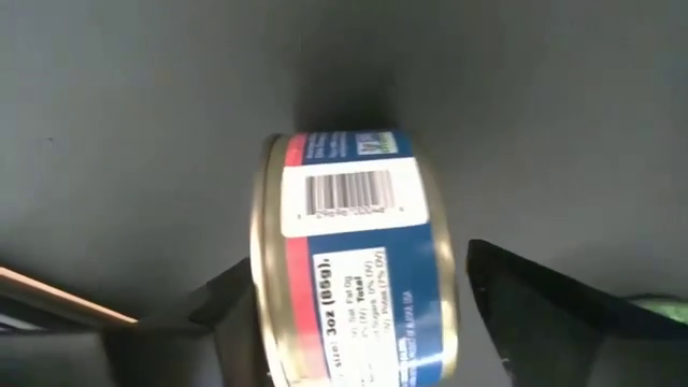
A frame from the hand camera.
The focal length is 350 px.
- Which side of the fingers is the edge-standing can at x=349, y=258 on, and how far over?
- Left: 0.009 meters
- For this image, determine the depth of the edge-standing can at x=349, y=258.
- About 0.079 meters
